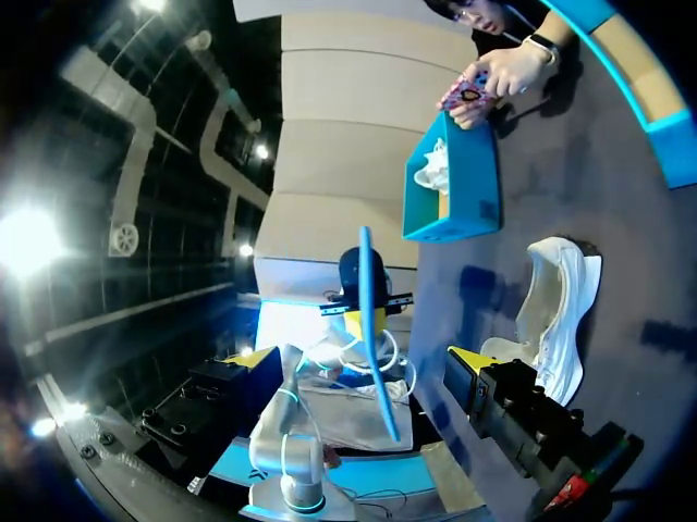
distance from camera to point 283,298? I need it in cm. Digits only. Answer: 211.6
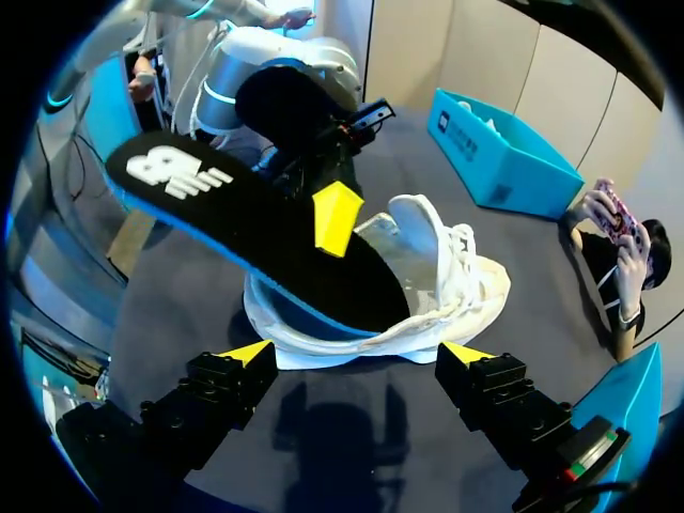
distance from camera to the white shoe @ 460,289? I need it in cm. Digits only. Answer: 16.4
